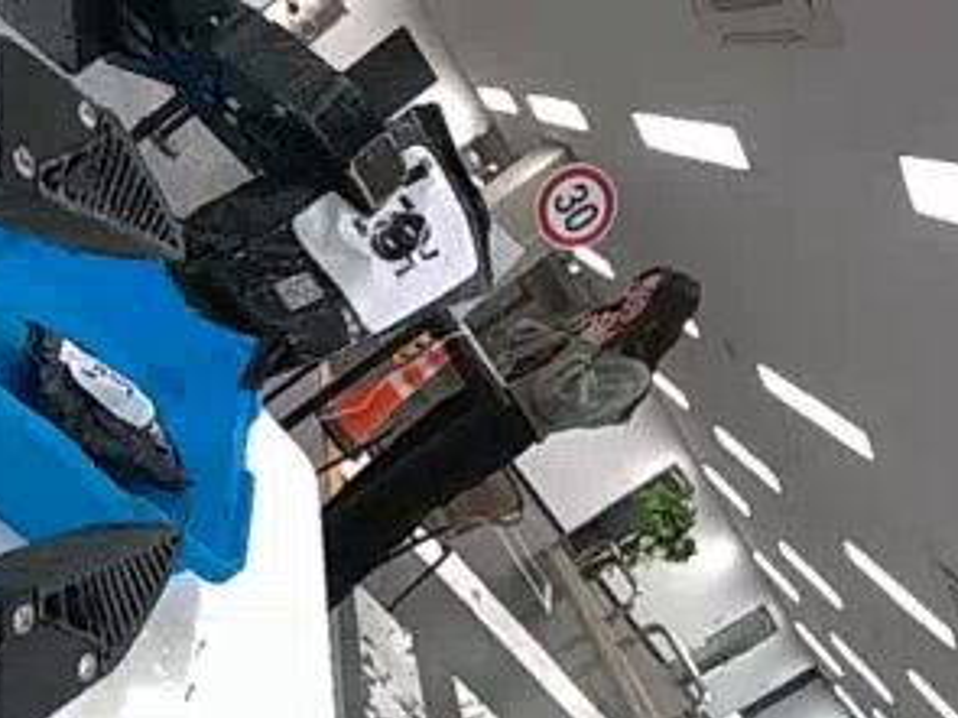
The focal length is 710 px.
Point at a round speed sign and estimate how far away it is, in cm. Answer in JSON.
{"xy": [576, 209], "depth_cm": 360.5}
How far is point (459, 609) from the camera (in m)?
3.827
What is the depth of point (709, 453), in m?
6.551
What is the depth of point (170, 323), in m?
0.610
